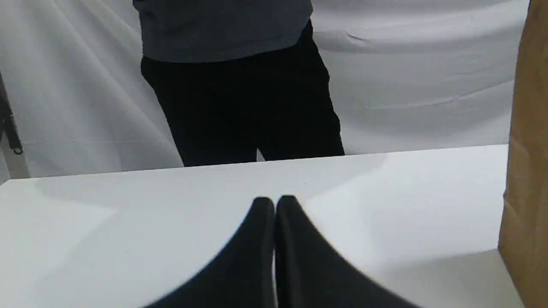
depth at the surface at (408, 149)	1.330m
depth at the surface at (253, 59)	0.736m
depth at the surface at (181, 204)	0.603m
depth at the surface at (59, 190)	0.692m
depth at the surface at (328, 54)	1.140m
